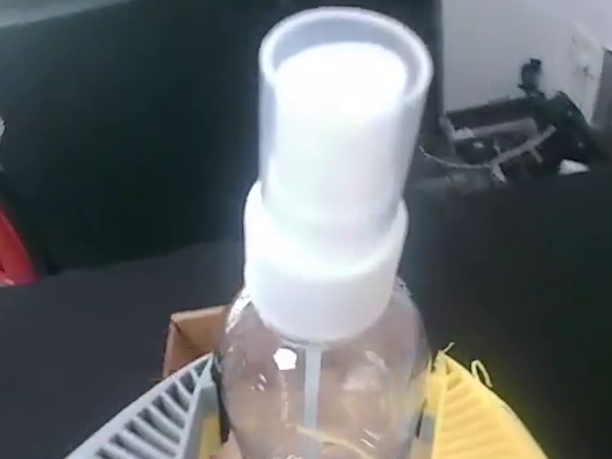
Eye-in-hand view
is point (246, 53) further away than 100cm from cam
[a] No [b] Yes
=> a
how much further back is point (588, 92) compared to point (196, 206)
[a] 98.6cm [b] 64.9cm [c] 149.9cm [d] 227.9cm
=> b
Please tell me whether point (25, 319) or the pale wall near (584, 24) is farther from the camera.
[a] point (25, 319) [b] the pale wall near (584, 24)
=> b
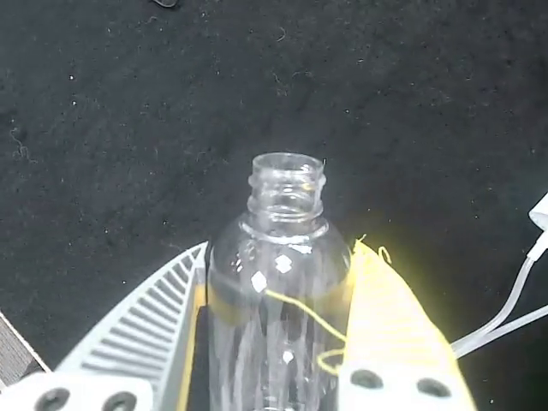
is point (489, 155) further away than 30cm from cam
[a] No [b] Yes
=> a
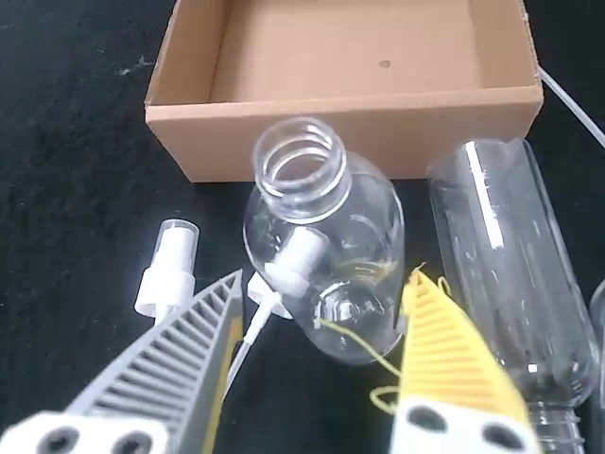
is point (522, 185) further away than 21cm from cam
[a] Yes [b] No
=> b
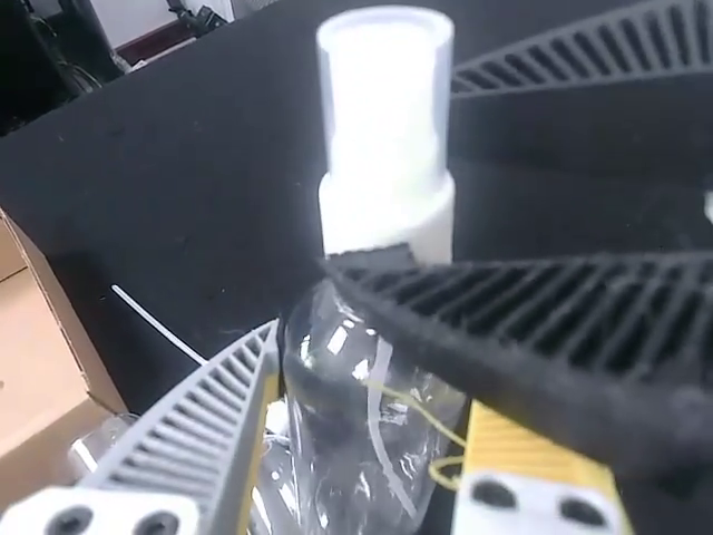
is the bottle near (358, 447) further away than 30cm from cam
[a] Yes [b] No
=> b
